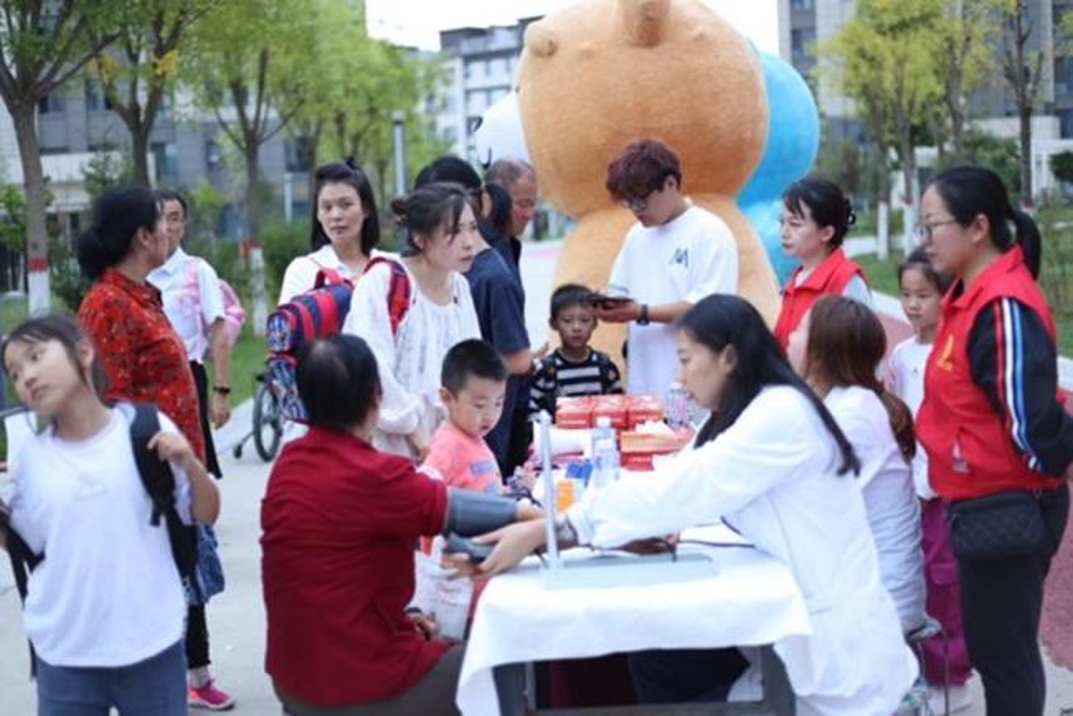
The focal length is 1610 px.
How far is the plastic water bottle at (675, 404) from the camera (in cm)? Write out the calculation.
Edges: (675, 380), (678, 428)
True size ≈ 17.1 cm
Size in pixels = √((678 - 675)² + (428 - 380)²) = 48 px
Depth = focal length × true size / size in pixels = 1610 × 17.1 / 48 = 573.6 cm
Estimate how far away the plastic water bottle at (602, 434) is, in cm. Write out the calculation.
Edges: (608, 417), (593, 458)
True size ≈ 14.3 cm
Size in pixels = √((608 - 593)² + (458 - 417)²) = 44 px
Depth = focal length × true size / size in pixels = 1610 × 14.3 / 44 = 523.2 cm
